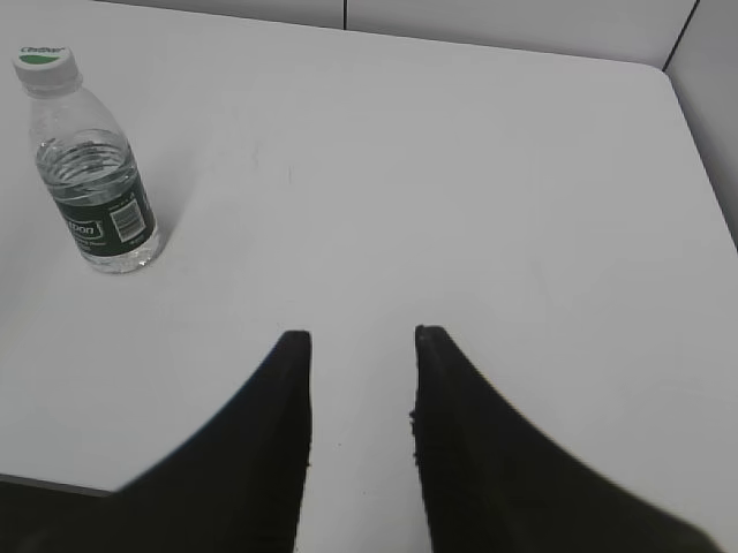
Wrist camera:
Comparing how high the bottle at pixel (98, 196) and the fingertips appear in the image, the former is higher.
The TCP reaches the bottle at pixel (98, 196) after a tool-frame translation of 17 cm left, 4 cm down and 25 cm forward.
